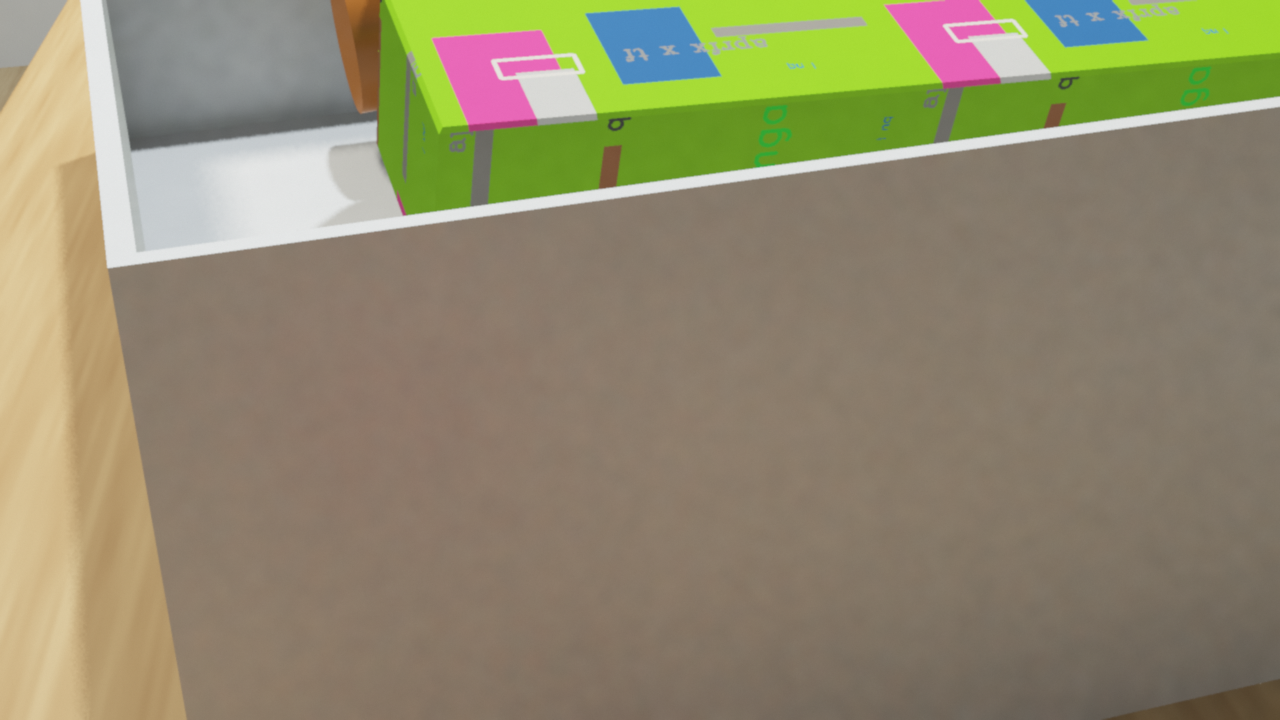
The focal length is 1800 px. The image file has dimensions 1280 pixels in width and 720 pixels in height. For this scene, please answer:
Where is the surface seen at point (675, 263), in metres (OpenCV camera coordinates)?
(0.005, -0.015, 0.273)

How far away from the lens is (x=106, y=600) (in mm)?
387

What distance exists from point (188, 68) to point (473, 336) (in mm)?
404

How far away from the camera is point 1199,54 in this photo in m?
0.338

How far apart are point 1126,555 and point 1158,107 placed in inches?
3.35

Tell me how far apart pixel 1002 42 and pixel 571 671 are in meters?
0.139

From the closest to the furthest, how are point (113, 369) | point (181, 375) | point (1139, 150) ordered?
1. point (181, 375)
2. point (1139, 150)
3. point (113, 369)

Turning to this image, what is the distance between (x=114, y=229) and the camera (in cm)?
26.0

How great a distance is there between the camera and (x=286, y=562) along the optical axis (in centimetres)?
27.6

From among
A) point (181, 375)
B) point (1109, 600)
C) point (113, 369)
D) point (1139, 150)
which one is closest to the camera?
point (181, 375)

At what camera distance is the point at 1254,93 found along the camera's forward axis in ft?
1.135

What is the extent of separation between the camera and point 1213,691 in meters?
0.349

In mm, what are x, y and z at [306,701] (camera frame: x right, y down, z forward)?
(-53, 55, 288)

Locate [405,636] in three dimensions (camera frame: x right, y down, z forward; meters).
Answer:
(-0.038, 0.044, 0.288)

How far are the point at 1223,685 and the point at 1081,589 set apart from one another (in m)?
0.045

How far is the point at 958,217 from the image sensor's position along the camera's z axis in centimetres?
28.5

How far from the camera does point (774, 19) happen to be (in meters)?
0.328

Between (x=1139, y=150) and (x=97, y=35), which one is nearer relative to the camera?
(x=1139, y=150)

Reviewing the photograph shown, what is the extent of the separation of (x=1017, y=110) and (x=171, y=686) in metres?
0.199

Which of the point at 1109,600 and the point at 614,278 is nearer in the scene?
the point at 614,278

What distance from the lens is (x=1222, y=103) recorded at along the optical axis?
34.5 centimetres

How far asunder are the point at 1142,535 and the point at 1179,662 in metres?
0.033

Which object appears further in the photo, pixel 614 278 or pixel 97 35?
pixel 97 35
